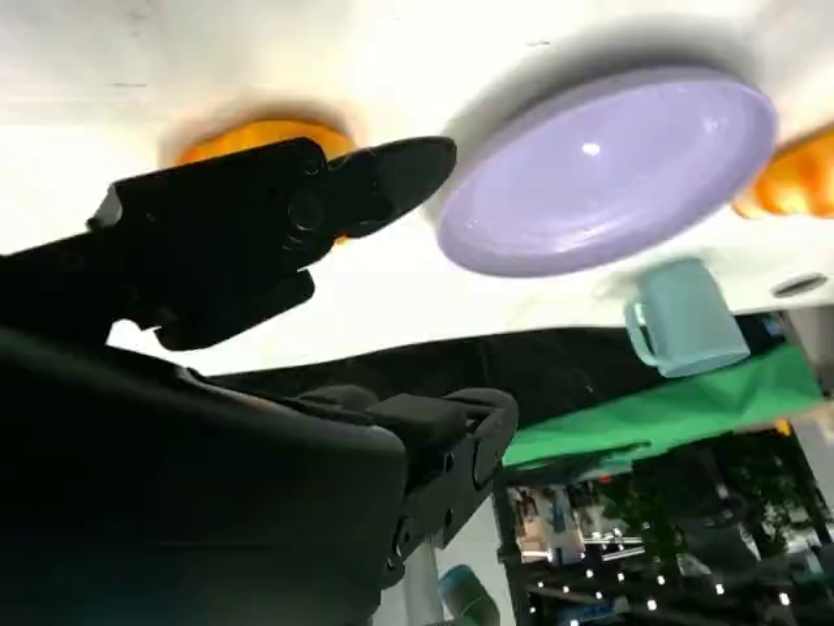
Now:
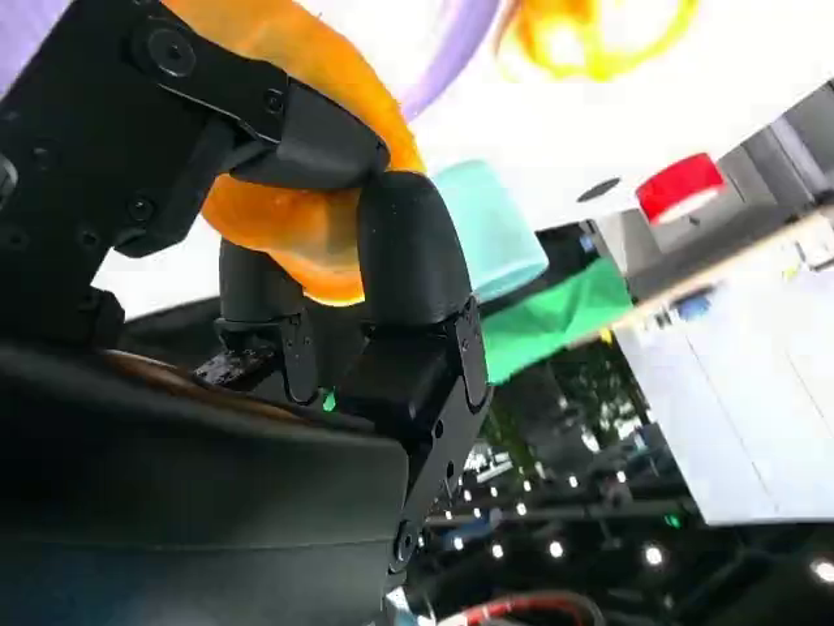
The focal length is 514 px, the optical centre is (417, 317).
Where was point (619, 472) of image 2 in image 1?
[782, 593]
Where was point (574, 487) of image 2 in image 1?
[720, 595]
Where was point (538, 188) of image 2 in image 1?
[739, 282]
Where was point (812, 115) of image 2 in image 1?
out of view
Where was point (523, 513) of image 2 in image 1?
[653, 609]
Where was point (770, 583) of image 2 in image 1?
out of view
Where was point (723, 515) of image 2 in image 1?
out of view
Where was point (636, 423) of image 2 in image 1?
[811, 537]
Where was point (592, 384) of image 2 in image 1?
[756, 478]
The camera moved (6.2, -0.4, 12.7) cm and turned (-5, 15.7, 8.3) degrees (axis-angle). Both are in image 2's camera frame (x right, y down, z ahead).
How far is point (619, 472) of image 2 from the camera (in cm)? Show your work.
Match in image 1: (782, 593)
Lens distortion: small
Without the rotation = (782, 593) rotated by (5, -15.7, -8.3) degrees = (618, 468)
Shift in y = 468 - 472 = -4 px, too small to triangulate
Depth ≈ 438.5 cm
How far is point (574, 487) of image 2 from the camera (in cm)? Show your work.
Match in image 1: (720, 595)
Lens distortion: small
Without the rotation = (720, 595) rotated by (5, -15.7, -8.3) degrees = (573, 482)
Shift in y = 482 - 487 = -5 px, too small to triangulate
Depth ≈ 456.3 cm
